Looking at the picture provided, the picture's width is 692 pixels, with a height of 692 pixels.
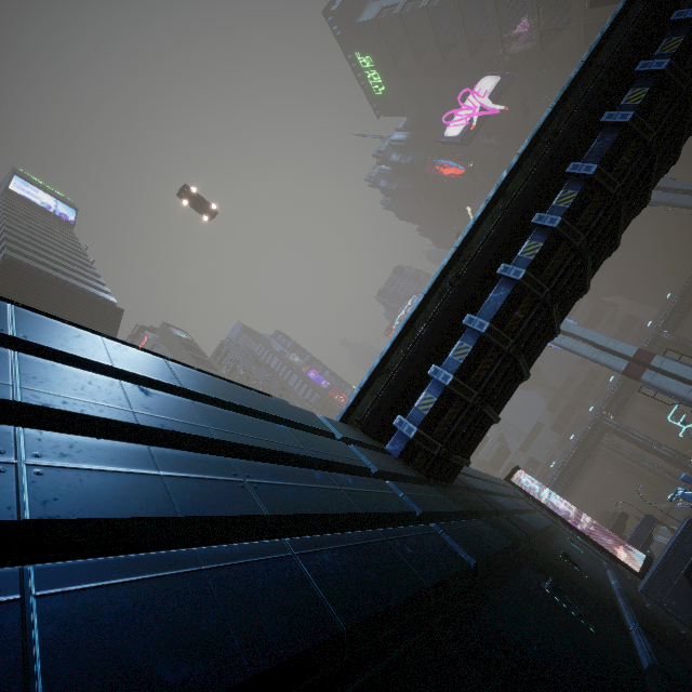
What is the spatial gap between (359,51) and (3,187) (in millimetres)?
69495

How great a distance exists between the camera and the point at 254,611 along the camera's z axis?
5.87ft

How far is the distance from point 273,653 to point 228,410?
2.96 m

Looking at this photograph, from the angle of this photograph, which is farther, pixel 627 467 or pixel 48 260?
pixel 627 467

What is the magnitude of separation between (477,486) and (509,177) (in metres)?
9.55

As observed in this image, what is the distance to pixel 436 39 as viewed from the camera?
6038 centimetres

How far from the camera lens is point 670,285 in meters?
78.2

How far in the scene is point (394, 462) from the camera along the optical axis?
7094mm

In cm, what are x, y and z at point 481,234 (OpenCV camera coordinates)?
(322, -266, 821)

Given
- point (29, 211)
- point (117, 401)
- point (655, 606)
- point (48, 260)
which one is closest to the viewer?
point (117, 401)

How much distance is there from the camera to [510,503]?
44.0 feet

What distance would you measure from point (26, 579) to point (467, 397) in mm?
7061

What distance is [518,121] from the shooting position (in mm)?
71875

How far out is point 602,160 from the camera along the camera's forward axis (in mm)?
7441

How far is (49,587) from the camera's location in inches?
51.9

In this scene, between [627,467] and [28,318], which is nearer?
[28,318]

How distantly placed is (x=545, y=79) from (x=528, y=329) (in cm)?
6931

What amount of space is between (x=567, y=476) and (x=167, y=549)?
55845mm

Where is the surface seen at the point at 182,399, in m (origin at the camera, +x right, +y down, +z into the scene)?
(-1.68, 0.55, 3.55)

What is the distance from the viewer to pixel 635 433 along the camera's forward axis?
144 feet

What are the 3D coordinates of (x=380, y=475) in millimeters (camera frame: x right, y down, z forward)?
(572, 2169, 5809)

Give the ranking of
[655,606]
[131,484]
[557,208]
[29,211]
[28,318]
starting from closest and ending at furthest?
1. [131,484]
2. [28,318]
3. [557,208]
4. [655,606]
5. [29,211]
